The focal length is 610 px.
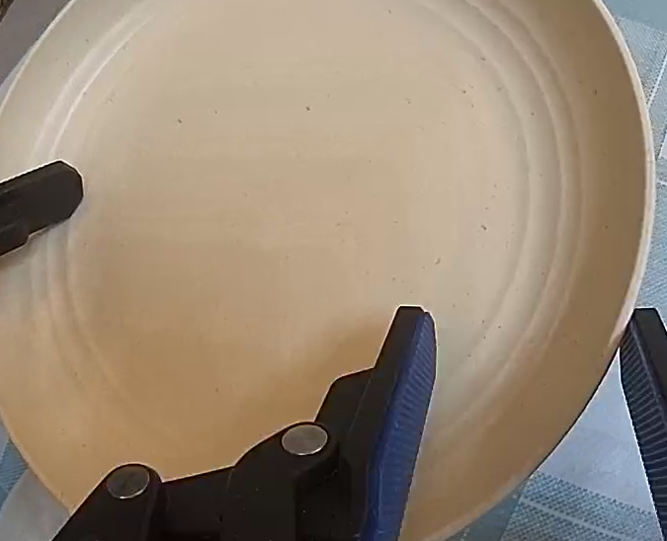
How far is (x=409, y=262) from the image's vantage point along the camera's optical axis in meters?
0.152

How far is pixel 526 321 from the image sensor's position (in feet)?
0.441

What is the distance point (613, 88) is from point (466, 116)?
0.132 ft

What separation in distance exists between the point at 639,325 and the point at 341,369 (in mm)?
76

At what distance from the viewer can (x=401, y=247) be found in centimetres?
15.4

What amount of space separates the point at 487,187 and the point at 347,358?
56 mm

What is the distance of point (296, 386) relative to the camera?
0.157 m

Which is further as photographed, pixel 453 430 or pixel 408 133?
pixel 408 133

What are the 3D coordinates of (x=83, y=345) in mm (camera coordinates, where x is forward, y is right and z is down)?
(176, -79, 25)

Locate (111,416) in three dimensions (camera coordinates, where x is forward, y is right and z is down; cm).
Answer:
(16.6, -6.7, 4.3)

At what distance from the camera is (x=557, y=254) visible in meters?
0.132

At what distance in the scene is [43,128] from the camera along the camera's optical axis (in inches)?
7.47

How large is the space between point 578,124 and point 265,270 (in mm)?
91

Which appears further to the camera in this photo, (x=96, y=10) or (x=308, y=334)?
(x=96, y=10)

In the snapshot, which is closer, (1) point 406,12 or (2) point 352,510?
(2) point 352,510

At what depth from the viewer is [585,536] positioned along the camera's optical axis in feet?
0.643

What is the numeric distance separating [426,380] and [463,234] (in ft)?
0.146

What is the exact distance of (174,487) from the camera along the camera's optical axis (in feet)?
0.283

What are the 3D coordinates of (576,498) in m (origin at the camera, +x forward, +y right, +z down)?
(0.202, 0.083, 0.088)

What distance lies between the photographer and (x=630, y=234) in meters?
0.112

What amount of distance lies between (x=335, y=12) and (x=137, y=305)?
10.5 centimetres

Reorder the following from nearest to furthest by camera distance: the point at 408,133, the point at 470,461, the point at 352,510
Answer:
the point at 352,510
the point at 470,461
the point at 408,133

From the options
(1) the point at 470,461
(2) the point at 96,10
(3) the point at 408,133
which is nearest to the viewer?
(1) the point at 470,461
